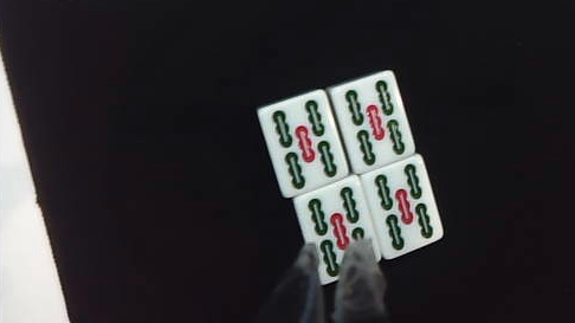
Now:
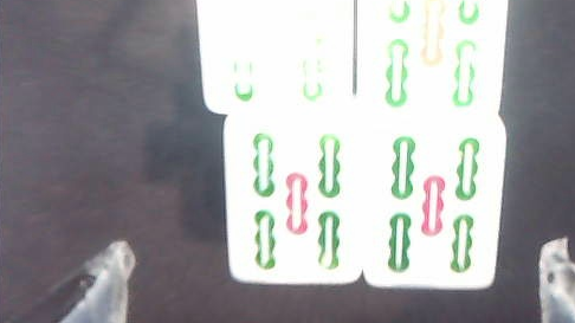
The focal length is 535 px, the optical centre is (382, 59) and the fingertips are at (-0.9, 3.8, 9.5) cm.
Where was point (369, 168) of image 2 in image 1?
[368, 198]
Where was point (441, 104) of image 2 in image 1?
[391, 155]
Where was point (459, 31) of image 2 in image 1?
[387, 118]
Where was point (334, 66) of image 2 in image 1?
[337, 154]
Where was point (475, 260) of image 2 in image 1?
[433, 227]
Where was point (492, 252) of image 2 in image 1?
[438, 219]
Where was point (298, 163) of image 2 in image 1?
[334, 208]
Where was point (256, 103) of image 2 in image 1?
[306, 185]
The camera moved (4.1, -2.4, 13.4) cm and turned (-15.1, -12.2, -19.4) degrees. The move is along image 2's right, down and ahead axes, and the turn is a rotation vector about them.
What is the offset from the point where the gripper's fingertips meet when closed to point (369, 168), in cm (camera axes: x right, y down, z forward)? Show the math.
Same point in image 1: (368, 198)
Lens distortion: small
Without the rotation = (368, 198) rotated by (15.1, 12.2, 19.4) degrees = (459, 64)
Disparity in y = 64 - 168 = -104 px
Pixels from centre = 64 - 59 = 5 px
Depth = (focal length * move down - pixels from centre * move ahead) / disparity = (535 * (-2.4) - 5 * 13.4) / (-104) = (-1284 - 67) / (-104) = -1351 / (-104) = 13.0 cm
Right of the camera = (x - centre x) * depth / focal length = (369 - 382) * 13.0 / 535 = -0.3 cm
Down from the camera = (y - centre y) * depth / focal length = (168 - 59) * 13.0 / 535 = 2.6 cm
Offset = (right, down, depth) - fingertips = (-0.3, 2.6, 13.0) - (-0.9, 3.8, 9.5) = (0.6, -1.2, 3.5) cm
Is that point where the fingertips would close? no
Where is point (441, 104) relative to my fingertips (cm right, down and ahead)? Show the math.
Same point in image 1: (391, 155)
Lens distortion: small
Without the rotation = (391, 155) rotated by (15.1, 12.2, 19.4) degrees = (496, 33)
Disparity in y = 33 - 104 = -71 px
Pixels from centre = 33 - 59 = -26 px
Depth = (focal length * move down - pixels from centre * move ahead) / disparity = (535 * (-2.4) - (-26) * 13.4) / (-71) = (-1284 - (-348.4)) / (-71) = -935.6 / (-71) = 13.2 cm
Right of the camera = (x - centre x) * depth / focal length = (441 - 382) * 13.2 / 535 = 1.5 cm
Down from the camera = (y - centre y) * depth / focal length = (104 - 59) * 13.2 / 535 = 1.1 cm
Offset = (right, down, depth) - fingertips = (1.5, 1.1, 13.2) - (-0.9, 3.8, 9.5) = (2.4, -2.7, 3.7) cm
Is that point where the fingertips would close? no
